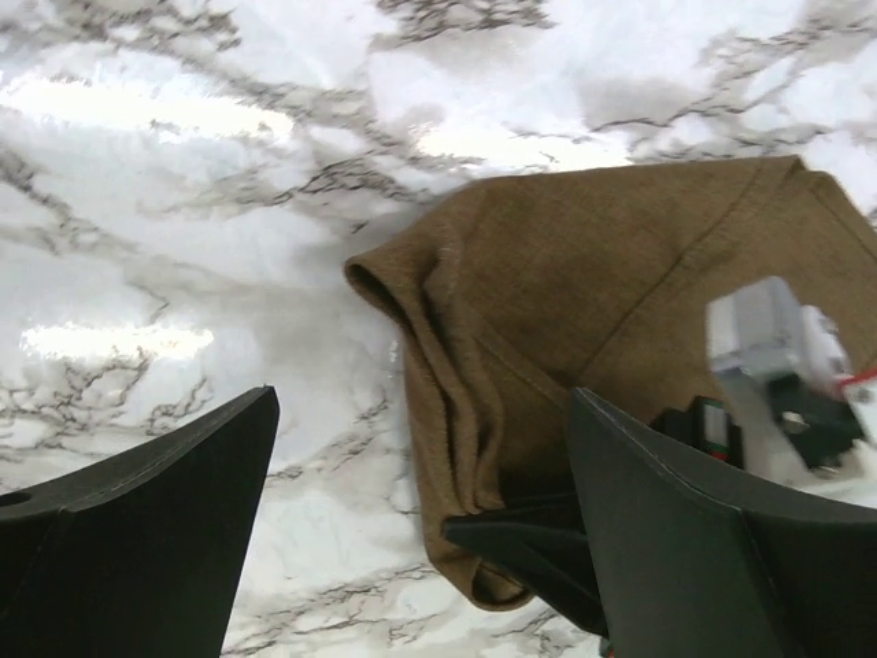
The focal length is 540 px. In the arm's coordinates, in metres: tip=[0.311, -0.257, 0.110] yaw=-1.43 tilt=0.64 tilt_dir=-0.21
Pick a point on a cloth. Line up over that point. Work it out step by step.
Cloth: pixel (546, 284)
Where the gripper would land: (374, 321)
Error right in the image ≈ 0.078 m
Error up in the image ≈ 0.013 m
Image right, in the arm's axes = (cos(yaw), sin(yaw)) = (cos(-1.43), sin(-1.43)) = (0.140, -0.990)
Image up, in the arm's axes = (-sin(yaw), cos(yaw)) = (0.990, 0.140)
Move = error right * image right + error up * image up = 0.078 * (0.140, -0.990) + 0.013 * (0.990, 0.140) = (0.024, -0.075) m
Goal = tip + move = (0.311, -0.257) + (0.024, -0.075) = (0.335, -0.332) m
Length of the move = sqrt(0.024^2 + (-0.075)^2) = 0.079 m
Lined up before moving (within 0.02 m)? 0.079 >= 0.02, so no
